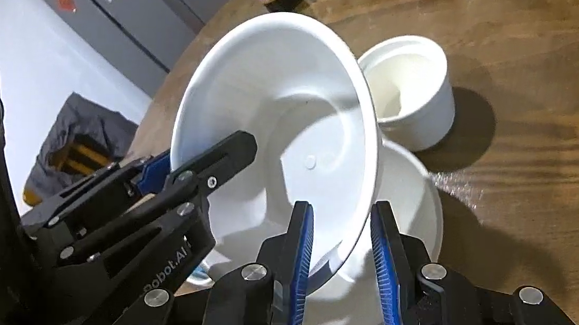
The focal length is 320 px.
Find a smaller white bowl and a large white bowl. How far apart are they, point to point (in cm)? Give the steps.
Smaller white bowl: at (404, 69), depth ≈ 26.6 cm
Large white bowl: at (281, 79), depth ≈ 15.9 cm
Gap across the image ≈ 8.7 cm
Depth gap = 26.6 - 15.9 = 10.7 cm
Distance = sqrt(gap across the image^2 + depth gap^2) = sqrt(8.7^2 + 10.7^2) = 13.8 cm
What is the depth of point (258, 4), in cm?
63.2
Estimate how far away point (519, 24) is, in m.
0.285
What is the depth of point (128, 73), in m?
1.663
